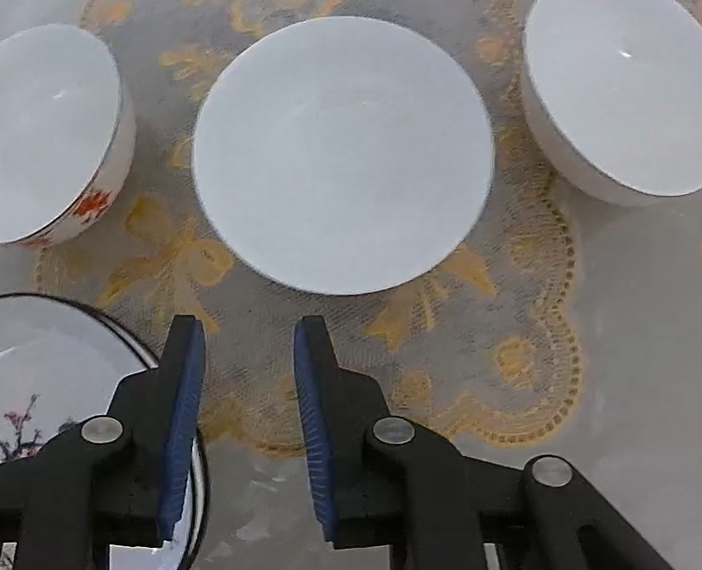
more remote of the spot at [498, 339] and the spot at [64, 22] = the spot at [64, 22]
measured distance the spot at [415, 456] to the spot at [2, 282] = 29.1 cm
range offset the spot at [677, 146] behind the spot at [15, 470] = 15.9 cm
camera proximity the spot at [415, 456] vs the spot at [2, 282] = the spot at [415, 456]
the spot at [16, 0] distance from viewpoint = 30.5 cm
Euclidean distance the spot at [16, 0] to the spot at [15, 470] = 40.3 cm
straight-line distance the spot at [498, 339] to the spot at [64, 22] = 35.1 cm
